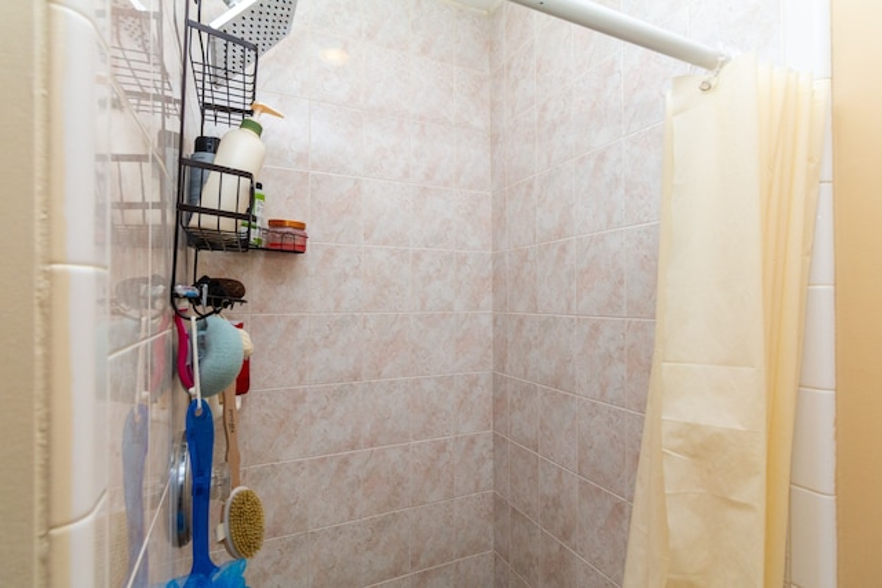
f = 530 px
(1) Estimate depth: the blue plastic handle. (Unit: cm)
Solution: 81.4 centimeters
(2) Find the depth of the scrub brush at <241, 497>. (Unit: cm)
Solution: 96.6 centimeters
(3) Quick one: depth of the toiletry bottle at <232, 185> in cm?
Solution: 97.3 centimeters
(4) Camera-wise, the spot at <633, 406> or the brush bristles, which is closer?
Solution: the brush bristles
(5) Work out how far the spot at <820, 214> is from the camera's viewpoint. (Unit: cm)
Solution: 88.8 centimeters
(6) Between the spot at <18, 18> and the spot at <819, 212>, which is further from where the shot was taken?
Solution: the spot at <819, 212>
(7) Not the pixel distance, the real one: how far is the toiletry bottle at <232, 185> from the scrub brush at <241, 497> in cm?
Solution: 57.4 centimeters
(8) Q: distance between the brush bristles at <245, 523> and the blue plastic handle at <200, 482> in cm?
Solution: 19.2 centimeters
